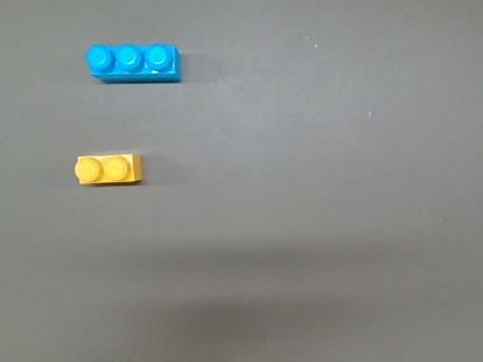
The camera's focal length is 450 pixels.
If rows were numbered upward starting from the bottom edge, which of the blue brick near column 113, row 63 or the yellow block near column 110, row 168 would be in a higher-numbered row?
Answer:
The blue brick.
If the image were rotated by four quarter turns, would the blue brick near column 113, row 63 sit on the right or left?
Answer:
Left.
